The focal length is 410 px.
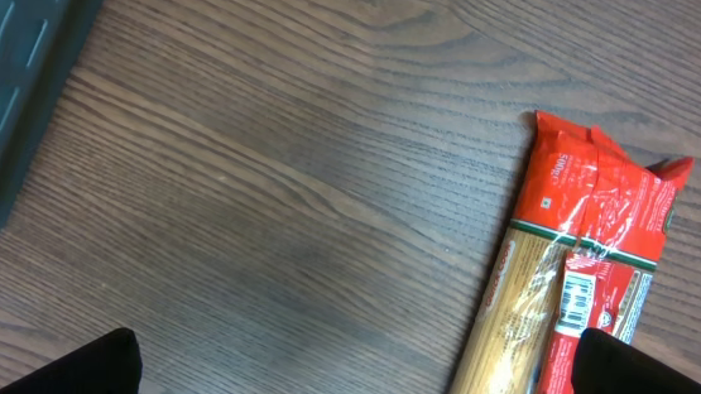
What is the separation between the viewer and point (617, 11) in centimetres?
24.9

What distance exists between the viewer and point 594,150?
0.723 feet

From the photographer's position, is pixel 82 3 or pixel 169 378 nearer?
pixel 82 3

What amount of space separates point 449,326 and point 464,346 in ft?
0.05

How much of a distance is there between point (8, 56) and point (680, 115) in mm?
365

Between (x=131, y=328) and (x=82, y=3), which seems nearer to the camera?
(x=82, y=3)

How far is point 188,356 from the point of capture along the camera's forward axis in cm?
25.5

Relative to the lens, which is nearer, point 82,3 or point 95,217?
point 82,3

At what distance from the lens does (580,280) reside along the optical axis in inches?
8.30

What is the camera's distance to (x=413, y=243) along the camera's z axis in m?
0.25

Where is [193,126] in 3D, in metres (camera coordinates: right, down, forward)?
(-0.096, -0.043, 0.252)

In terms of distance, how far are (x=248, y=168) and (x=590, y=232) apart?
19.6 centimetres

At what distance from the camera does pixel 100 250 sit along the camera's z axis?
25.4 centimetres

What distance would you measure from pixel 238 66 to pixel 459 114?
0.14 metres

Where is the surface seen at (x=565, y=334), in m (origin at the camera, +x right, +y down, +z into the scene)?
(0.112, 0.071, 0.210)

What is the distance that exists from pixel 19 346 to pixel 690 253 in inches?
16.80

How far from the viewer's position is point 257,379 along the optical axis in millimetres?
255

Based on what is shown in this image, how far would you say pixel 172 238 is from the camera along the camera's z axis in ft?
0.83

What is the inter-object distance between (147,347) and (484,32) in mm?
287

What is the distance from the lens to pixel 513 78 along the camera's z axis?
25.0cm

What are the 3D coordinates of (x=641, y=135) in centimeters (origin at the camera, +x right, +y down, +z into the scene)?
(17.8, -3.8, 25.0)
